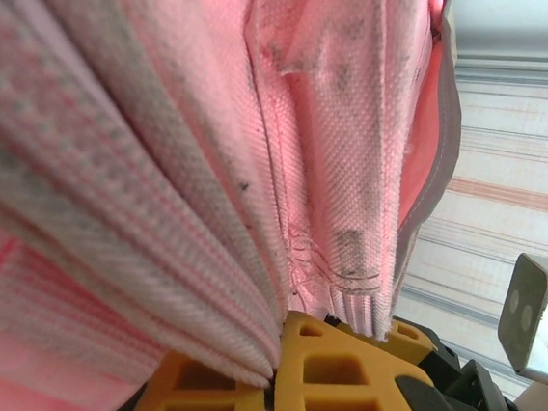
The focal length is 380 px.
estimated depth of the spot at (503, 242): 68.8 cm.
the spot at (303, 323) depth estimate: 8.5 cm.
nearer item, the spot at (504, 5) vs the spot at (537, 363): The spot at (537, 363).
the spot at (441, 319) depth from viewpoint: 70.9 cm.
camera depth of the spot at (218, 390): 6.2 cm.
